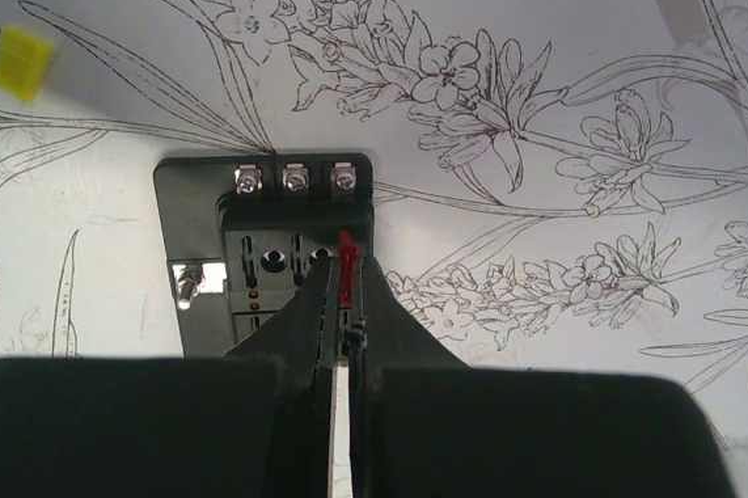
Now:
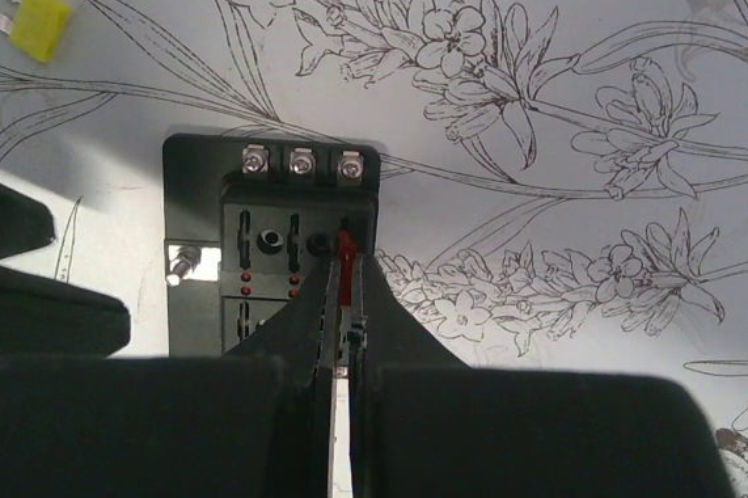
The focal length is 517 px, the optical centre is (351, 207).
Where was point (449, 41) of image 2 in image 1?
[445, 76]
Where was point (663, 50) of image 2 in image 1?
[646, 82]
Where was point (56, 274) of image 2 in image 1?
[58, 300]
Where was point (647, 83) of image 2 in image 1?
[629, 112]
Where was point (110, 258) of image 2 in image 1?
[112, 284]
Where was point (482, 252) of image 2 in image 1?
[469, 265]
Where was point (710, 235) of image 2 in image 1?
[673, 244]
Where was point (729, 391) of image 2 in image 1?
[675, 368]
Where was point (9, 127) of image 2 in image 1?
out of view
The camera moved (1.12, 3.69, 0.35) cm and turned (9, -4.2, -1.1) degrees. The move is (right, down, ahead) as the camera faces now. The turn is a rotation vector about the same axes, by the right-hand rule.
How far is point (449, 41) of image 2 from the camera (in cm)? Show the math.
In image 1: (445, 76)
Lens distortion: small
With the camera's turn undone = (445, 76) rotated by (-9, 4.2, 1.1) degrees = (483, 161)
Parallax in y = 161 − 41 = 120 px
Pixels from centre = 161 − 207 = -46 px
Depth = (focal length × move down − pixels from centre × move ahead) ÷ parallax = (517 × 3.69 − (-46) × 0.35) ÷ 120 = (1907.73 − (-16.1)) ÷ 120 = 1923.83 ÷ 120 = 16.0 cm
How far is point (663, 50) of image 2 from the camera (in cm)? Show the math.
In image 1: (646, 82)
Lens distortion: small
With the camera's turn undone = (646, 82) rotated by (-9, 4.2, 1.1) degrees = (692, 168)
Parallax in y = 168 − 50 = 118 px
Pixels from centre = 168 − 207 = -39 px
Depth = (focal length × move down − pixels from centre × move ahead) ÷ parallax = (517 × 3.69 − (-39) × 0.35) ÷ 118 = (1907.73 − (-13.65)) ÷ 118 = 1921.38 ÷ 118 = 16.3 cm
